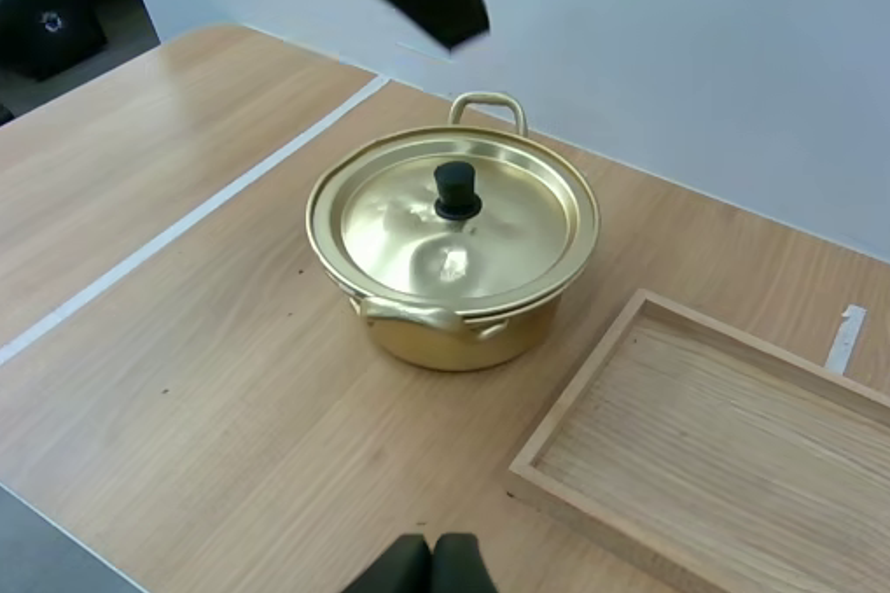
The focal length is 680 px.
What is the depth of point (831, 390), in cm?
39.7
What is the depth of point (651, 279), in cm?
47.4
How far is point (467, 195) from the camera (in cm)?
38.1
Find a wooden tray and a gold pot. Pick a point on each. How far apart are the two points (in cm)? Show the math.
Wooden tray: at (878, 539), depth: about 34.9 cm
Gold pot: at (455, 231), depth: about 38.2 cm
Difference in the image plane: about 27.6 cm
Depth difference = 38.2 - 34.9 = 3.3 cm
Straight-line distance = sqrt(difference in the image plane^2 + depth difference^2) = sqrt(27.6^2 + 3.3^2) = 27.8 cm
